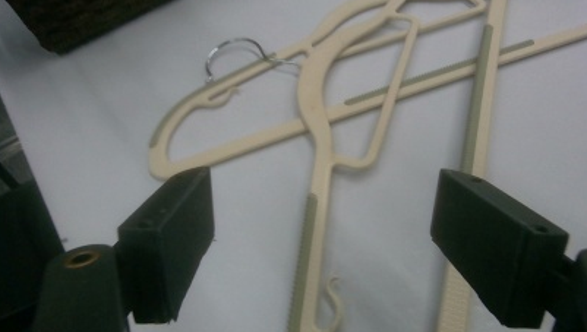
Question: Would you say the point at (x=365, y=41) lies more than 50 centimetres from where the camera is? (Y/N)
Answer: N

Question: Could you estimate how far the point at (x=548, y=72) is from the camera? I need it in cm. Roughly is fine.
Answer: ~22 centimetres

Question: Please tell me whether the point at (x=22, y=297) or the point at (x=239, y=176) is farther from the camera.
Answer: The point at (x=22, y=297)

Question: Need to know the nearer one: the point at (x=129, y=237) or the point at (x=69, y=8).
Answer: The point at (x=129, y=237)

